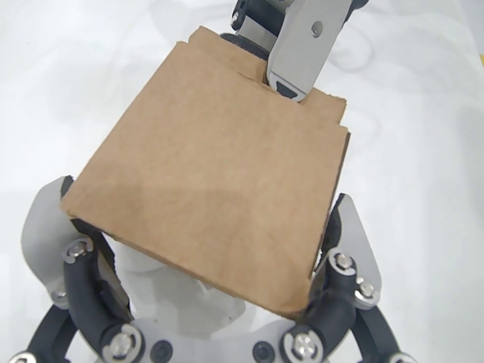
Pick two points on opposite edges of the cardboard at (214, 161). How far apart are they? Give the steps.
True span ≈ 8.8 cm
Edges: (123, 115), (326, 219)
Apparent span = sqrt((326 - 123)^2 + (219 - 115)^2) = 228 px
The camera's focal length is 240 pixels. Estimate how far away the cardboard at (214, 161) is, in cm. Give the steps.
Distance from the camera = focal length * true span / apparent span = 240 * 8.8 / 228 = 9.3 cm
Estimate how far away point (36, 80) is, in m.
0.17
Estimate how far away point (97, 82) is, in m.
0.17
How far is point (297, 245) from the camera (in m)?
0.09
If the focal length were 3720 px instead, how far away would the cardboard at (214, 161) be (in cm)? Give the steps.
Distance from the camera = focal length * true span / apparent span = 3720 * 8.8 / 228 = 143.6 cm
